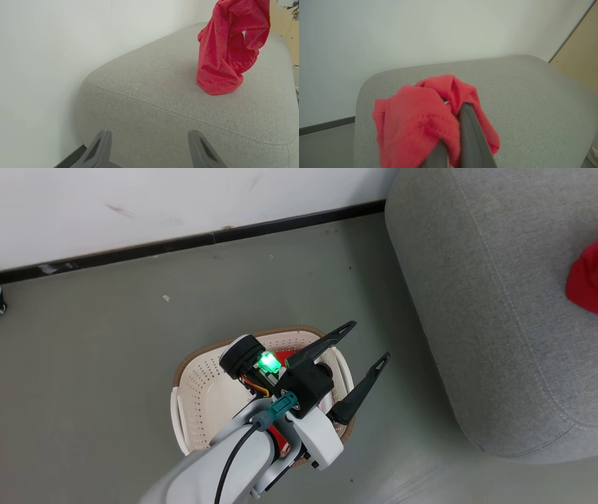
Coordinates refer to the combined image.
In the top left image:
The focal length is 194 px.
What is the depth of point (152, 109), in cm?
41.2
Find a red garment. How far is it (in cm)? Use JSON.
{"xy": [233, 47], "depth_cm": 37.6}
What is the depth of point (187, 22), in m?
1.10
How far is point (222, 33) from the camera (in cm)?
35.0
